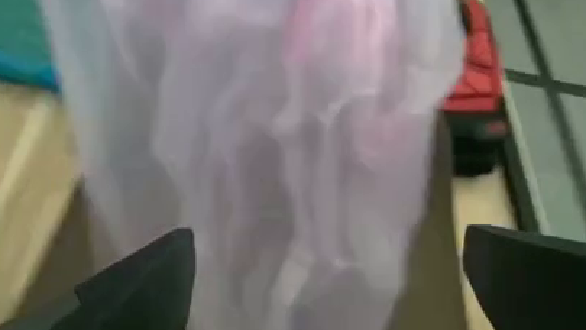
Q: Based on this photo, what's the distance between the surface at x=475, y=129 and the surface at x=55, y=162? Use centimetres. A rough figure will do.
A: Close to 44 centimeters.
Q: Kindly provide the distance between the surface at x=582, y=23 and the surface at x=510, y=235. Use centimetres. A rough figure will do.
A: Approximately 268 centimeters.
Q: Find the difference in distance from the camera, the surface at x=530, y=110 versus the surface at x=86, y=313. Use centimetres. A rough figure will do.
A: My estimate is 182 centimeters.
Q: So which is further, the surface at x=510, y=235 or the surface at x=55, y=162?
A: That's the surface at x=55, y=162.
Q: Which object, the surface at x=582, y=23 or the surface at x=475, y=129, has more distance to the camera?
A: It's the surface at x=582, y=23.
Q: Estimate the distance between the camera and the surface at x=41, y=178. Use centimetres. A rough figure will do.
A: Maybe 44 centimeters.
